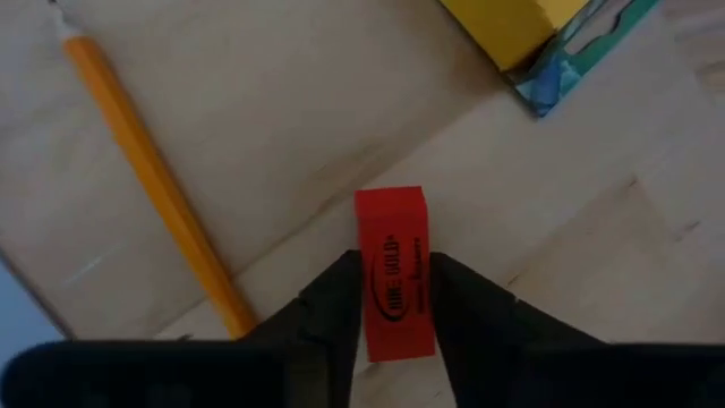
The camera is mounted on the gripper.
1. In the actual world, the small red block at x=394, y=272 is how far from the orange pencil at x=159, y=186, in centimetres? No need to be exact.
6cm
2. What is the depth value of the small red block at x=394, y=272, in centimetres? No need to be exact.
9cm
3. Compared to 3cm, is the small red block at x=394, y=272 wider? Yes or no?
no
4. What is the maximum extent of the small red block at x=394, y=272, in centimetres? No need to be exact.
4cm
